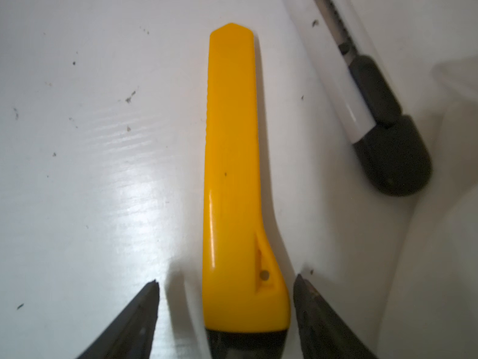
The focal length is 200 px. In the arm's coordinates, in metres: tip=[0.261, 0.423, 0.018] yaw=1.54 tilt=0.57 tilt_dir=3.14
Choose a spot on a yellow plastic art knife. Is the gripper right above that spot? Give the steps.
Yellow plastic art knife: at (246, 299)
Going straight down, the gripper lands at: (224, 294)
Error right in the picture: about 0.009 m
Error up in the picture: about 0.002 m
Picture right, in the arm's axes = (cos(yaw), sin(yaw)) = (cos(1.54), sin(1.54)) = (0.031, 1.000)
Picture up, in the arm's axes = (-sin(yaw), cos(yaw)) = (-1.000, 0.031)
Move = error right * picture right + error up * picture up = 0.009 * (0.031, 1.000) + 0.002 * (-1.000, 0.031) = (-0.002, 0.009) m
Target = tip + move = (0.261, 0.423) + (-0.002, 0.009) = (0.259, 0.432) m
Length of the move = sqrt((-0.002)^2 + 0.009^2) = 0.009 m
Lined up (within 0.02 m)? 0.009 < 0.02, so yes
